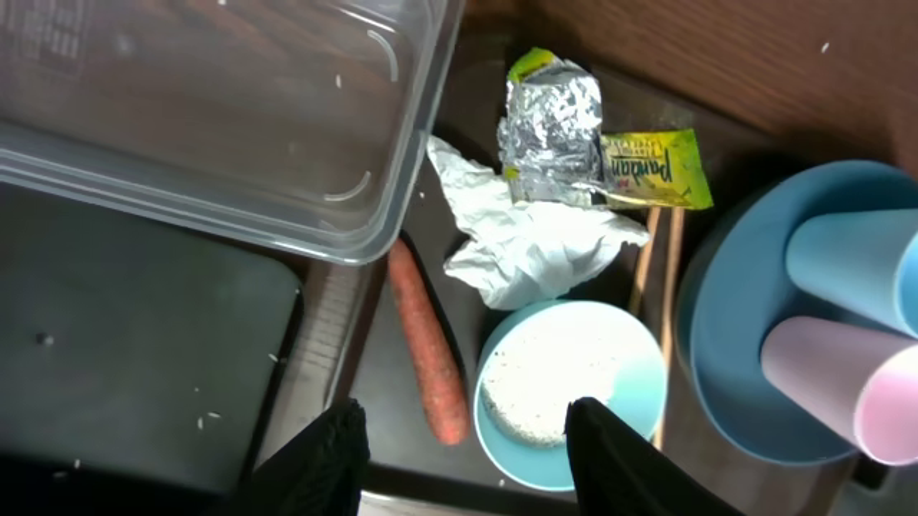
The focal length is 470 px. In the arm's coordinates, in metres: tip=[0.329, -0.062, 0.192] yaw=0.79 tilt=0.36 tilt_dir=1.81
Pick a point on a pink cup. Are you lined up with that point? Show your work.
Pink cup: pixel (842, 367)
Spot straight below the gripper: (401, 268)
Error right in the picture: about 0.257 m
Error up in the picture: about -0.055 m
Picture right, in the arm's axes = (cos(yaw), sin(yaw)) = (cos(0.79), sin(0.79)) = (0.704, 0.710)
Picture up, in the arm's axes = (-sin(yaw), cos(yaw)) = (-0.710, 0.704)
Move = error right * picture right + error up * picture up = 0.257 * (0.704, 0.710) + (-0.055) * (-0.710, 0.704) = (0.220, 0.144) m
New position = tip + move = (0.329, -0.062) + (0.220, 0.144) = (0.549, 0.082) m
Distance to move = sqrt(0.220^2 + 0.144^2) = 0.263 m
Lined up (within 0.02 m)? 0.263 >= 0.02, so no
